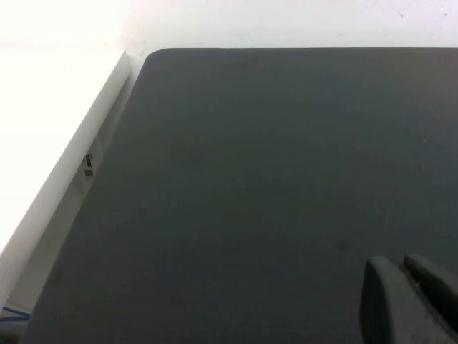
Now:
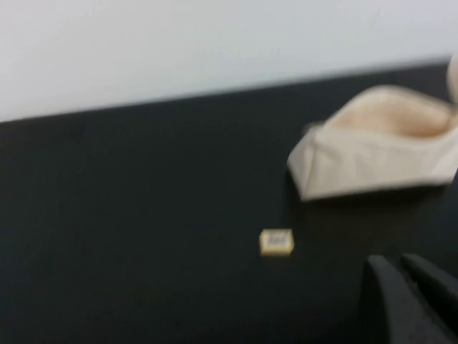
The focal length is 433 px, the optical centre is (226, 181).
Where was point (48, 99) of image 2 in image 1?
[234, 32]
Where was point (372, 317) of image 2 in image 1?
on the gripper
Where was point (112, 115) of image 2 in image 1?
[299, 51]
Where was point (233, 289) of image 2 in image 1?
[455, 223]
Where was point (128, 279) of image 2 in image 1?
[305, 183]
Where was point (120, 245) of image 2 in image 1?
[298, 151]
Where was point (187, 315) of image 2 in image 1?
[385, 235]
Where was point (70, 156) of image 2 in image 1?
[250, 74]
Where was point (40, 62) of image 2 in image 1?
out of view
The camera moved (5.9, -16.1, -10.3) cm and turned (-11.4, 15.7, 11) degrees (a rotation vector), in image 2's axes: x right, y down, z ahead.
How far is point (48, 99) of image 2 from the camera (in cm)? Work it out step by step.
Match in image 1: (234, 32)
Lens distortion: small
With the camera's turn undone = (234, 32) rotated by (11.4, -15.7, -11) degrees = (65, -69)
Disparity in y = -69 - 99 = -168 px
Pixels from centre = -69 - 181 = -250 px
Depth = (focal length · move down - pixels from centre · move ahead) / disparity = (433 · (-16.1) - (-250) · (-10.3)) / (-168) = (-6971.3 - 2575) / (-168) = -9546.3 / (-168) = 56.8 cm
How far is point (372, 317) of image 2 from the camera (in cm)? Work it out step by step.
Match in image 1: it moves with the camera, so can't triangulate
Depth ≈ 10.2 cm
